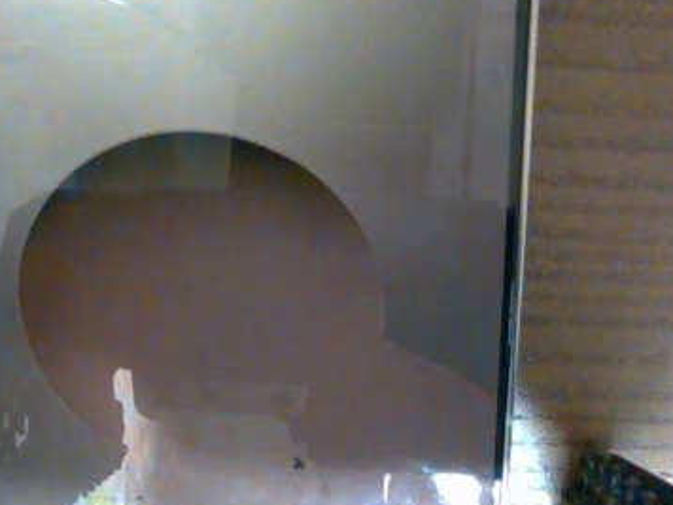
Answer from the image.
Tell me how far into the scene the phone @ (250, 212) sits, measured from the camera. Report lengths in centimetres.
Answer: 7.6
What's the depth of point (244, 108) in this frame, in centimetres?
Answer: 7.1
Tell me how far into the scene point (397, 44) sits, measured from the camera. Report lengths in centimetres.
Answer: 7.1
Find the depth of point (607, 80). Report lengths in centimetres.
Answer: 7.8
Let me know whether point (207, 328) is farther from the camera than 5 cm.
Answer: yes
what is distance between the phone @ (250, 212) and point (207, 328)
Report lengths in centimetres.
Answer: 1.7
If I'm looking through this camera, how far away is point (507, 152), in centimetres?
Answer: 7.7
